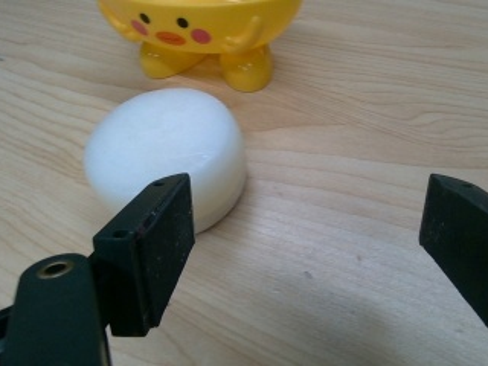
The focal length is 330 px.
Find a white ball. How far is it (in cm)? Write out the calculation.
Location: (166, 134)
Endpoints: (90, 136), (244, 171)
Span in pixels = sqrt((244 - 90)**2 + (171 - 136)**2) = 158 px
True span ~ 6.6 cm
Depth = focal length * true span / span in pixels = 330 * 6.6 / 158 = 13.8 cm
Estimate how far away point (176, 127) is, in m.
0.133
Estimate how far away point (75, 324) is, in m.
0.048
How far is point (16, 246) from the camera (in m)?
0.150
